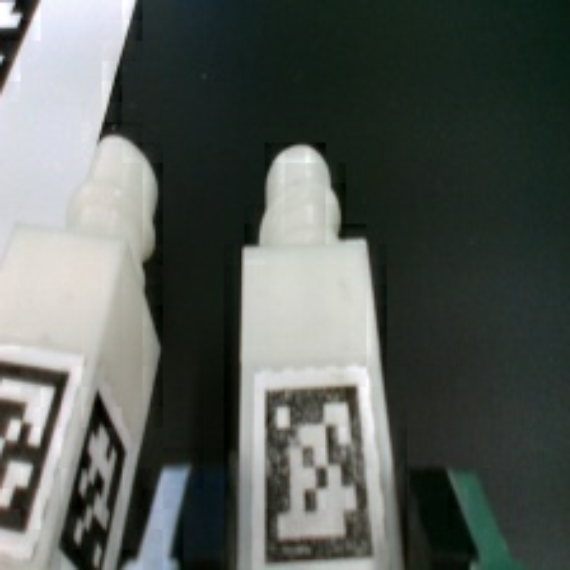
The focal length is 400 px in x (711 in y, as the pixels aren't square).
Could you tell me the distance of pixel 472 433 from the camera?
0.358ft

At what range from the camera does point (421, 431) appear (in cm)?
11.0

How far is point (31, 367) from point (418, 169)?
0.396ft

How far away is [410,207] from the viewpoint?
0.138 metres

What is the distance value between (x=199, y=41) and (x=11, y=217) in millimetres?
80

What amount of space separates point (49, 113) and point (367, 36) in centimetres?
12.9

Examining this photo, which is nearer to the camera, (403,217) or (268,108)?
(403,217)

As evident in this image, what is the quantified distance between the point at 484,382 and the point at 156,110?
0.415ft

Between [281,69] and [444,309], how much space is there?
85 mm

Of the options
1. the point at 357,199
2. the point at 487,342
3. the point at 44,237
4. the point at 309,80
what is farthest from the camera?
the point at 309,80

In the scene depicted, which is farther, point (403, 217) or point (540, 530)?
point (403, 217)

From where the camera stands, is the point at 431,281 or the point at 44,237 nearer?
the point at 44,237

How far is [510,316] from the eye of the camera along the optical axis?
0.122 metres

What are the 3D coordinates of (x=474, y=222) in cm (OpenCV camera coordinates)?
(6.2, -1.1, 13.5)

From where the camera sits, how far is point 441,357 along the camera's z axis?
0.384 feet

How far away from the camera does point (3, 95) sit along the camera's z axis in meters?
0.160

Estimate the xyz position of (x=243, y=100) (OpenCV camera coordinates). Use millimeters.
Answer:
(-18, -40, 158)

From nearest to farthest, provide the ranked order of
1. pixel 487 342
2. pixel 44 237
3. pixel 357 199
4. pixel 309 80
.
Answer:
1. pixel 44 237
2. pixel 487 342
3. pixel 357 199
4. pixel 309 80

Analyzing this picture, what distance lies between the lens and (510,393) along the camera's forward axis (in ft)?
0.371

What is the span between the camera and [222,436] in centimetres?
11.0

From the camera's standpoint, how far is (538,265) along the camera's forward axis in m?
0.128

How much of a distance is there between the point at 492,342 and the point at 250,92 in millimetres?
100

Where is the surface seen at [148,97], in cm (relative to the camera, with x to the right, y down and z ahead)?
(-5.5, -4.0, 15.9)
